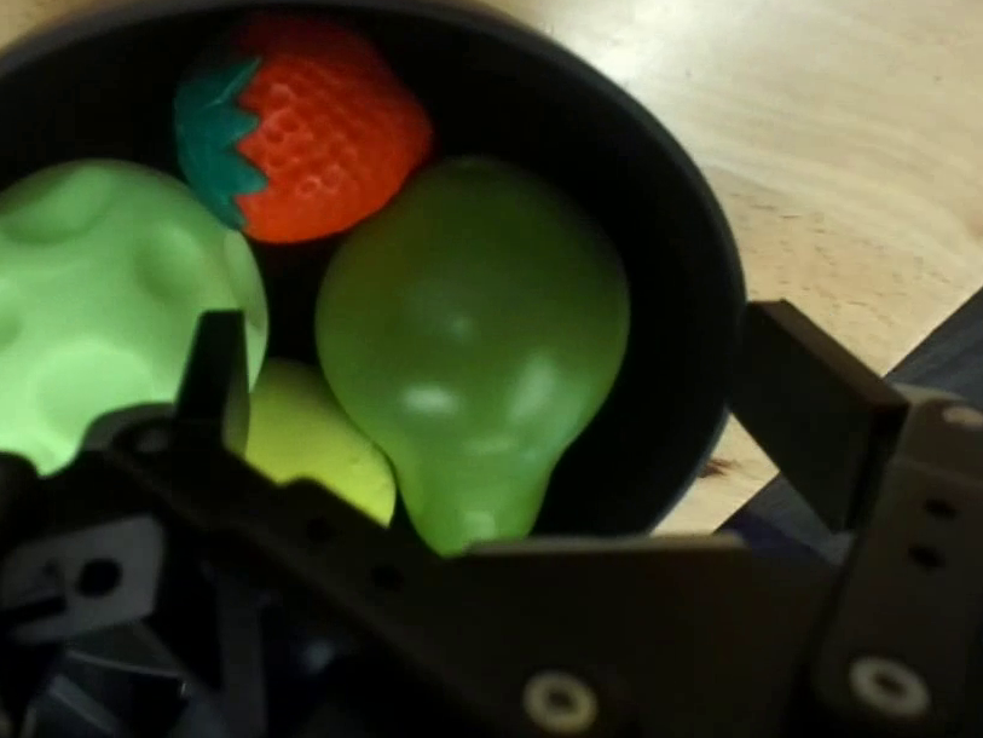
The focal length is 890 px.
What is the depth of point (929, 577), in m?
0.080
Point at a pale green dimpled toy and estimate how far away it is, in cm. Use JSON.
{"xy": [76, 282], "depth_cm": 15.0}
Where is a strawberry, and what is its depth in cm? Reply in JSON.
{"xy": [324, 131], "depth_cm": 15.1}
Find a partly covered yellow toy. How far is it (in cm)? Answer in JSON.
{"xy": [318, 433], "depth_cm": 18.4}
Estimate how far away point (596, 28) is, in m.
0.188
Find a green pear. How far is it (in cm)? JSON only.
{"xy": [475, 332], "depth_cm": 16.3}
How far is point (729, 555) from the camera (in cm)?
9.4
